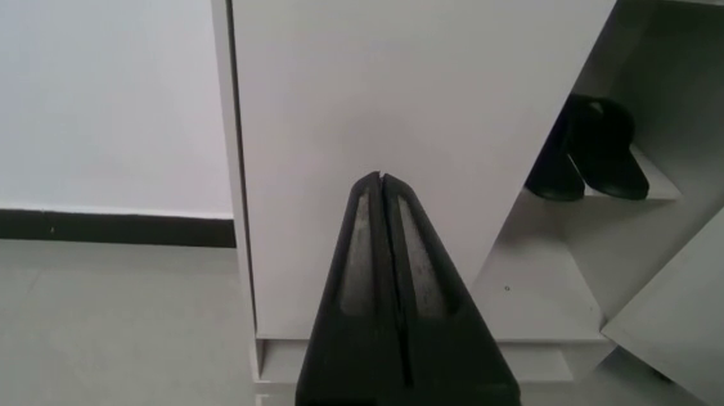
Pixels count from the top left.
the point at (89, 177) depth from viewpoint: 62.7 centimeters
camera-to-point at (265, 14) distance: 22.8 centimeters
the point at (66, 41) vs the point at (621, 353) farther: the point at (621, 353)
